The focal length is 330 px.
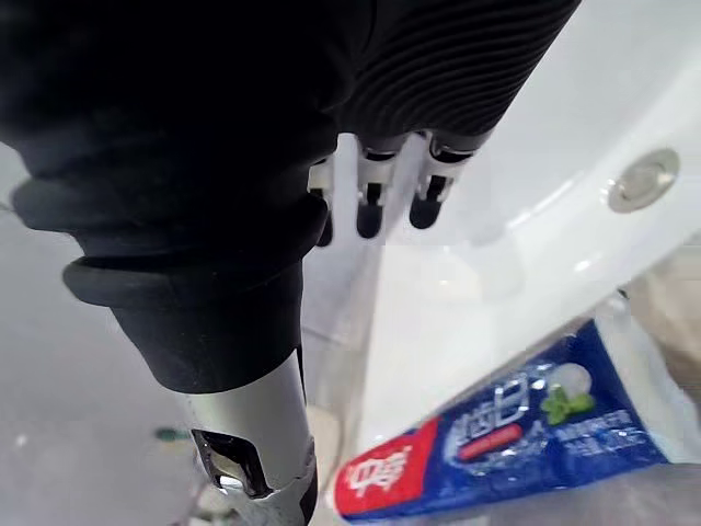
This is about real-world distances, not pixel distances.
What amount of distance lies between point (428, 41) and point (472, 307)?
351 mm

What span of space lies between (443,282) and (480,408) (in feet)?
0.947

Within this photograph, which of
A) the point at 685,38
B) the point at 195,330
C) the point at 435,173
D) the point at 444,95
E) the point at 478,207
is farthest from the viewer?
the point at 478,207

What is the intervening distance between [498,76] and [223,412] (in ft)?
0.319

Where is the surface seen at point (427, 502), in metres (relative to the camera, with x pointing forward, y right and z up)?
(0.166, 0.043, -0.113)

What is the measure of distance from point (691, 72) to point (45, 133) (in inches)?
15.75

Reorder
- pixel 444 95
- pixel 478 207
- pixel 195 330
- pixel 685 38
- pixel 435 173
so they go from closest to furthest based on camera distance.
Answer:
pixel 195 330 < pixel 444 95 < pixel 435 173 < pixel 685 38 < pixel 478 207

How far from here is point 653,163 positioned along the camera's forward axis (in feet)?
0.879

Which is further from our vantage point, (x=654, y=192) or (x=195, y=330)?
(x=654, y=192)

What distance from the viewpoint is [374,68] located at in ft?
0.248

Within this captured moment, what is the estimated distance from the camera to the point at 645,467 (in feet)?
0.345

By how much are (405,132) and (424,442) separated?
0.532 ft

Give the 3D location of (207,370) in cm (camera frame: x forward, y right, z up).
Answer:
(5.9, -2.4, -1.7)

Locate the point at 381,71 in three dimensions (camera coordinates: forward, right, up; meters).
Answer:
(0.078, 0.009, 0.048)

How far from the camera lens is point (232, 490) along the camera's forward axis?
0.078 m

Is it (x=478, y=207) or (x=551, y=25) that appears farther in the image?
(x=478, y=207)

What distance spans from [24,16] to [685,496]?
19.3 cm

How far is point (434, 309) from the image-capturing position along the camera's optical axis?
411 mm

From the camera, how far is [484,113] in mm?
96

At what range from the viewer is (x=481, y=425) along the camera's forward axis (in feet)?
0.523

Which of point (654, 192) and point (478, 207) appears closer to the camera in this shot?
point (654, 192)

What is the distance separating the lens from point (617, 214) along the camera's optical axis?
28.6 centimetres

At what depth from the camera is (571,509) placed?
0.128 metres
